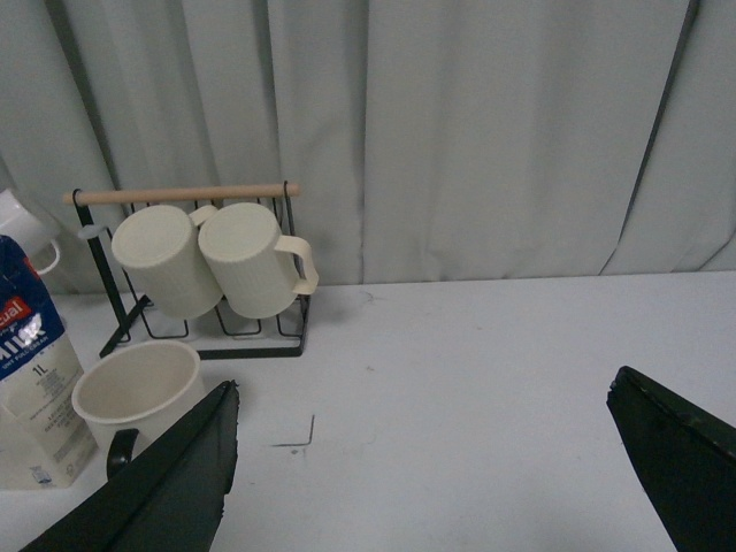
Query: For moving the cup to the small white mug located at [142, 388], state the direction in the image: up or down. Format: JSON
Result: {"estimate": "down"}
Query: With the gripper camera view in mind, would the cup be wider than 20 cm? Format: JSON
Result: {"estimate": false}
Query: Move the cup, not the camera: which way, horizontally, gets it centred in the image? Format: JSON
Result: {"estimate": "right"}
Query: Would moving the small white mug left or right bring it to the horizontal centre of the image? Format: JSON
Result: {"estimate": "right"}
